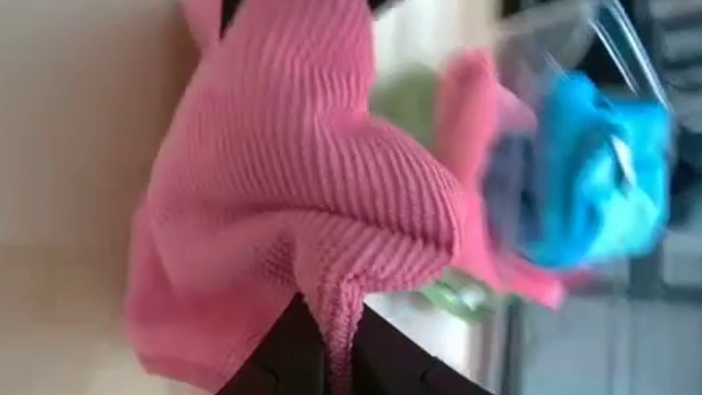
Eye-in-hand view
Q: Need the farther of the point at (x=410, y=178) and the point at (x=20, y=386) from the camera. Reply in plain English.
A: The point at (x=20, y=386) is the farther one.
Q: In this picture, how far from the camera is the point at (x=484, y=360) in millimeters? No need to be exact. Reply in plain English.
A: Estimated at 378 mm.
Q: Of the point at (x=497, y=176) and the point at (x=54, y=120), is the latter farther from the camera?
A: no
